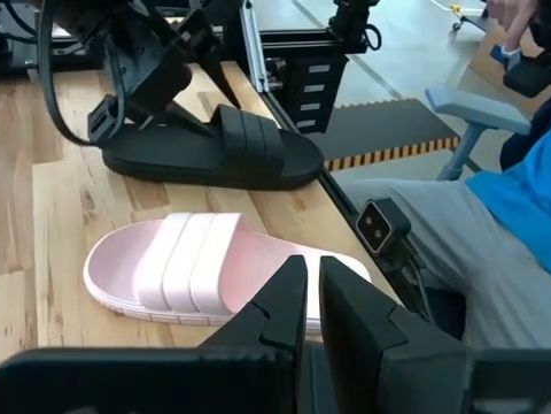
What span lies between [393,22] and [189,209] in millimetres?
3136

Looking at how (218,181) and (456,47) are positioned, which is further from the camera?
(456,47)

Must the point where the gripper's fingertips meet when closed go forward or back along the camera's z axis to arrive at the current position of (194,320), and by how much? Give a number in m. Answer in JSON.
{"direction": "forward", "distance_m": 0.210}

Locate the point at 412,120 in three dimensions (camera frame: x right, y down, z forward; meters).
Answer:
(0.718, -0.453, 1.926)

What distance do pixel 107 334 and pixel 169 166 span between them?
0.186 m

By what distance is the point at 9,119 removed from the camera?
475 mm

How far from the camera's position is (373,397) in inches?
2.44

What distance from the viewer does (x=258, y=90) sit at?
0.601 m

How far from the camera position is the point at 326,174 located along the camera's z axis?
19.11 inches

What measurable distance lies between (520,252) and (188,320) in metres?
0.534

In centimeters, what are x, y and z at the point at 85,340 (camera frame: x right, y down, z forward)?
(-15.7, 11.1, 30.8)

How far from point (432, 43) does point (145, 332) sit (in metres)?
3.092

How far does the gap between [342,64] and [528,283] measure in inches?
20.35

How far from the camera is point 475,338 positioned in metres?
0.557

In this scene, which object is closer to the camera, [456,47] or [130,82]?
[130,82]

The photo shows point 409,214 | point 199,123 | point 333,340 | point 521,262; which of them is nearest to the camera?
point 333,340

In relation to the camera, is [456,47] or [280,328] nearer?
[280,328]

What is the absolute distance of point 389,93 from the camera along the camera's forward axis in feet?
7.112

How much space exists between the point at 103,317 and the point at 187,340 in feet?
0.247

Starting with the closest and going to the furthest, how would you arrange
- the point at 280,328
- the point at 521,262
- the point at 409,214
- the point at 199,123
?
the point at 280,328 < the point at 199,123 < the point at 521,262 < the point at 409,214

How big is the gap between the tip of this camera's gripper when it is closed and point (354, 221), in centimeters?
33.6

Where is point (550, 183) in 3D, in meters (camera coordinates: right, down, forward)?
(0.448, -0.038, 0.589)

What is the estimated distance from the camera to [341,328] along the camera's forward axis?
0.079 metres

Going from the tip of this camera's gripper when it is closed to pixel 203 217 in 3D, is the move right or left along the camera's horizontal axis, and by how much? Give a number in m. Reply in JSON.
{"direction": "left", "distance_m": 0.078}

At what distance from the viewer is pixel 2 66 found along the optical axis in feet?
1.687

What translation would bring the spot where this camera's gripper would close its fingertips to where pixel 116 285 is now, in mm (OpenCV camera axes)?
(-147, 46, 207)

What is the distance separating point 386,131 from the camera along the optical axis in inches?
72.04
